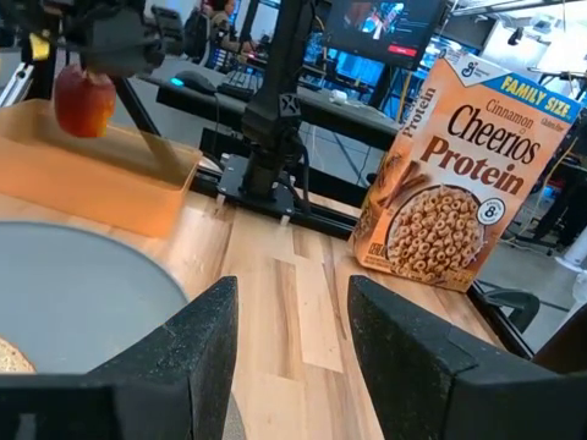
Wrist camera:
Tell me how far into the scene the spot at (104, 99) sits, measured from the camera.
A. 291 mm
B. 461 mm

B.

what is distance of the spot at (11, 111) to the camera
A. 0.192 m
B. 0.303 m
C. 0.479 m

C.

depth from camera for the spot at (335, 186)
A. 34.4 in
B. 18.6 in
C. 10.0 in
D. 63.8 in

D.

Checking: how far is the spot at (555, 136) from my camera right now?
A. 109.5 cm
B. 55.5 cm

B.

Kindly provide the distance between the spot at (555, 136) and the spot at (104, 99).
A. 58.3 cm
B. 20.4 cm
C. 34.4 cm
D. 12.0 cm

A.

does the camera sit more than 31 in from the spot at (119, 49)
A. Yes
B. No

B.

